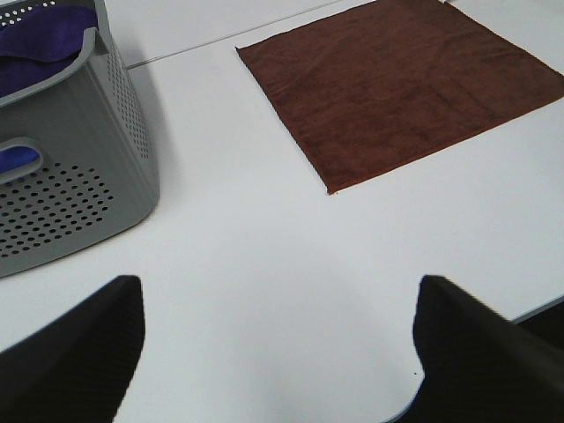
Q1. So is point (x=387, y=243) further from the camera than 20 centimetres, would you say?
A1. Yes.

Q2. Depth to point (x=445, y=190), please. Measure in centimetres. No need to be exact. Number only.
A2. 45

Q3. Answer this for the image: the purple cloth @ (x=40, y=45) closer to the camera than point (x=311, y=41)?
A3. Yes.

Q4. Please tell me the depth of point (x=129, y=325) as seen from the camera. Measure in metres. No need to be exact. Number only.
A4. 0.11

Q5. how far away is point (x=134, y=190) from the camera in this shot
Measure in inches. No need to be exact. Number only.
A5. 17

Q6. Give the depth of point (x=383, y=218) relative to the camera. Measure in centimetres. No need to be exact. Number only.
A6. 44

